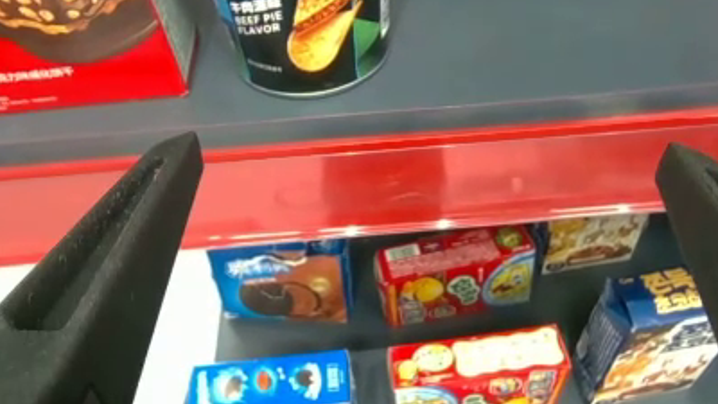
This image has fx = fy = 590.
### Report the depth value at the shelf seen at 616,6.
255 mm.

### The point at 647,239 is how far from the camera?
631 mm.

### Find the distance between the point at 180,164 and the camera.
116 mm.

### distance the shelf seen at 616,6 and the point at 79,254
246 mm.

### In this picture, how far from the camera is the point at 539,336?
494 mm.

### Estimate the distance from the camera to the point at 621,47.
237 mm.

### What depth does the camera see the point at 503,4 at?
260 mm.

